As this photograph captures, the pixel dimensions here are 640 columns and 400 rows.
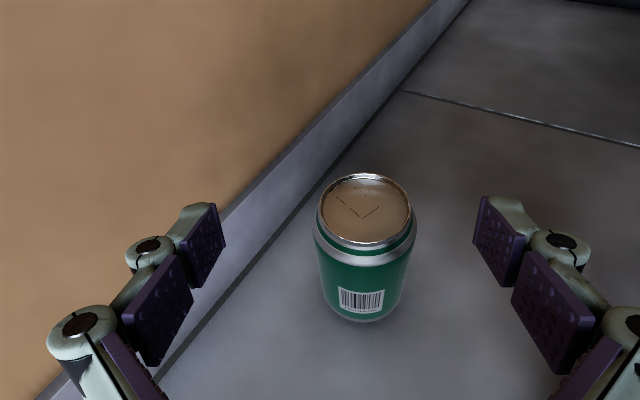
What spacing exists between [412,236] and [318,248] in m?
0.06

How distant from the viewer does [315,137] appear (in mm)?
331

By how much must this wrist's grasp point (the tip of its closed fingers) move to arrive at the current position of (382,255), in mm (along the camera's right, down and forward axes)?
(25, 22, 47)

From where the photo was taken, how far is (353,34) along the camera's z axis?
0.34m

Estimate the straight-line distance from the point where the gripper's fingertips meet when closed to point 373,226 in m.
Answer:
0.06

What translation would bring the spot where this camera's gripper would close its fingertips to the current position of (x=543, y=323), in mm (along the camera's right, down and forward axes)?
(52, 25, -48)

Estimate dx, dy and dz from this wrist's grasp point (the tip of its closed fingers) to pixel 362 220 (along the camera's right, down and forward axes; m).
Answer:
(0.015, 0.003, 0.054)

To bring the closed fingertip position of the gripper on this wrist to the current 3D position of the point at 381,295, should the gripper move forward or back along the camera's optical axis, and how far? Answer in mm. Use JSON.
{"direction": "forward", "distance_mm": 81}

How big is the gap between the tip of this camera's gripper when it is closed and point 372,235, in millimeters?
52

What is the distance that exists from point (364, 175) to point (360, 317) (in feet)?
0.35

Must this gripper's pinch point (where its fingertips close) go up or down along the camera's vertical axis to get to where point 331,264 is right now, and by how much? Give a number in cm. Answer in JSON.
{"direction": "down", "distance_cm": 3.1}

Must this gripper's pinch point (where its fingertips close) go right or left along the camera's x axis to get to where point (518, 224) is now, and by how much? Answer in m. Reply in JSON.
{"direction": "right", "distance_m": 0.055}

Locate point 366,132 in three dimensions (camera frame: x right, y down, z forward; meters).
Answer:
(0.059, -0.086, 0.422)

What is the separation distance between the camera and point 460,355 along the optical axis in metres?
0.24

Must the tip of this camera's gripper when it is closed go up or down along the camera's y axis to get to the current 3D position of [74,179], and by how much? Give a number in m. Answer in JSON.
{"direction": "up", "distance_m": 0.019}

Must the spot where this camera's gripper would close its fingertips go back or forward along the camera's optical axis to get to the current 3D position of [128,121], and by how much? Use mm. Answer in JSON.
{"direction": "forward", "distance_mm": 33}

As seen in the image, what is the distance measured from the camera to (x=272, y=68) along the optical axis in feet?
0.83

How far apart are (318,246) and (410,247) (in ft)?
0.18

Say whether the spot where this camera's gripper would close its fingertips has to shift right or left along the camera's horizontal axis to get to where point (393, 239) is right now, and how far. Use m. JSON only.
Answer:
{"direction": "right", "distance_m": 0.031}

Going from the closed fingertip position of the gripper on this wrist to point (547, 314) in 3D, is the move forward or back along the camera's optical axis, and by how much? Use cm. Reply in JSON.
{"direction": "back", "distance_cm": 5.0}
